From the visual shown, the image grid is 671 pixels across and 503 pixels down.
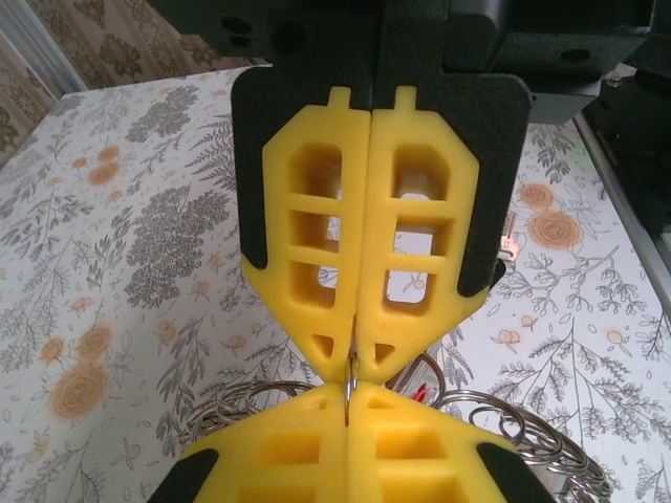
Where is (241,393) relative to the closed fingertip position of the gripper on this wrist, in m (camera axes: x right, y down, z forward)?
(-0.071, 0.066, 0.196)

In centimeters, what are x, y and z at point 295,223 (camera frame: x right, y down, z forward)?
(-0.9, -0.6, 8.6)

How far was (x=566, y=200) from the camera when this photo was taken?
0.35m

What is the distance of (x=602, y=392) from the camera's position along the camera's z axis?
25.3 centimetres

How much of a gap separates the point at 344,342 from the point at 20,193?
58.2 centimetres

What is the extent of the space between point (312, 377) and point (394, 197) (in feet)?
0.77

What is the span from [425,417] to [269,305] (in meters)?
0.04

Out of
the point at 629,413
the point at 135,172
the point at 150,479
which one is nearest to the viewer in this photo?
the point at 629,413

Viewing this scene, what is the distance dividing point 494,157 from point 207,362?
0.29 metres

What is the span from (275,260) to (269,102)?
0.104ft

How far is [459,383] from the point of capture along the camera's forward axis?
27.2cm

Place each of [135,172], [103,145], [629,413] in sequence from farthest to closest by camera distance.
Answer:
[103,145] > [135,172] > [629,413]

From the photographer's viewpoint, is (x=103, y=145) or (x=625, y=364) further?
(x=103, y=145)

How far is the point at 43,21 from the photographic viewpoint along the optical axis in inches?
24.48

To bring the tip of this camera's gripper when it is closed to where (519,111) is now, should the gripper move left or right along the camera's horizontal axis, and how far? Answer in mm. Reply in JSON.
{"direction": "right", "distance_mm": 29}

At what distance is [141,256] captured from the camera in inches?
15.66

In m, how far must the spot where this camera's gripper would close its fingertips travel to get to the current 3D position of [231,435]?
0.03

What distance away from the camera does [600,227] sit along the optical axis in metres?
0.33

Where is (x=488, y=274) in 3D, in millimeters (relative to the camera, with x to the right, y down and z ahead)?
(29, 4, 79)

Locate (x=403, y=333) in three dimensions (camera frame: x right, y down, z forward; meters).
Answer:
(0.014, 0.017, 0.086)

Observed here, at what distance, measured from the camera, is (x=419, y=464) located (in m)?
0.06

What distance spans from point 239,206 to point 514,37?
0.214 feet

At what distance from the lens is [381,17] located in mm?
71

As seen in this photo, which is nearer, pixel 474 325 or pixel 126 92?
pixel 474 325

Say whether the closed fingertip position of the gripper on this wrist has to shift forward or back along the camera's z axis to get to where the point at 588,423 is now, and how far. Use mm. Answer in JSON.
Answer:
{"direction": "forward", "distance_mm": 150}

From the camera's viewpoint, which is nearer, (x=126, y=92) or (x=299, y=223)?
(x=299, y=223)

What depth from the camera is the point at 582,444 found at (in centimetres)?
23.8
